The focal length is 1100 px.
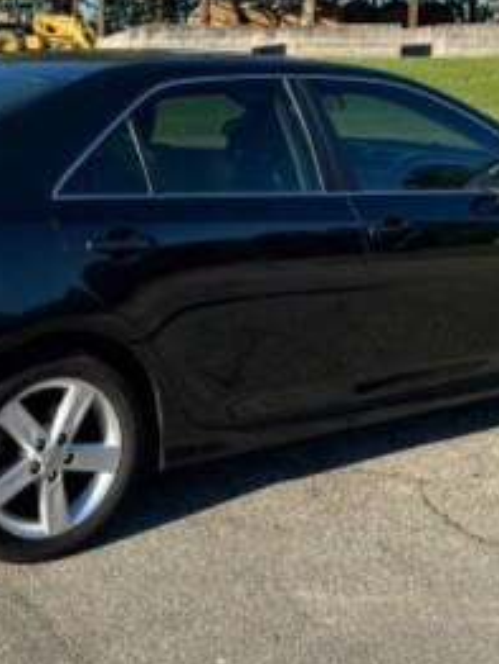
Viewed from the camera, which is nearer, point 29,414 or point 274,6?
point 29,414

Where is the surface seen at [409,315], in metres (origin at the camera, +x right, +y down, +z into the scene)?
(0.57, -0.07, 4.09)

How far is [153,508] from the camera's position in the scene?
384 cm

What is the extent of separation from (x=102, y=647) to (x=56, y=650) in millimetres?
120

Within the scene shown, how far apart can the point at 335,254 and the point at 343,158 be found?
408 mm

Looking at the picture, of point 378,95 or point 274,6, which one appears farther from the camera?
point 274,6

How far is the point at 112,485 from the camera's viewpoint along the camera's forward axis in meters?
3.49

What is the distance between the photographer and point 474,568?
3.54 meters

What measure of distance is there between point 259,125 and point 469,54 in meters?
28.7

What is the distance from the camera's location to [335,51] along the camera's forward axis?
101ft

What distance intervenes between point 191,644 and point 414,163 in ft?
7.05

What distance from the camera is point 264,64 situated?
13.2ft

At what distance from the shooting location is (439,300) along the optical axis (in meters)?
4.18

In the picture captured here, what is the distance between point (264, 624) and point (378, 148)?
1.96m

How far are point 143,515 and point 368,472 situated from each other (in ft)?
3.00

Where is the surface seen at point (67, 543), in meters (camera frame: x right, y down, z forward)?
(-0.56, 0.65, 3.42)

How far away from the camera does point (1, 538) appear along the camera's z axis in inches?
130

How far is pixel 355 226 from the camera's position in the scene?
392 cm

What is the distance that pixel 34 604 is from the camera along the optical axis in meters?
3.17

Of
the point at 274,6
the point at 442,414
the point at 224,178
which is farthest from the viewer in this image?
the point at 274,6

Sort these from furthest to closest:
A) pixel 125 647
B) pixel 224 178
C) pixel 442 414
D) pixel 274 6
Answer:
pixel 274 6, pixel 442 414, pixel 224 178, pixel 125 647

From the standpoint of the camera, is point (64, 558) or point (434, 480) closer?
point (64, 558)

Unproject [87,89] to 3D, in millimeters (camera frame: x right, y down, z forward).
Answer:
(-530, -793, 3533)
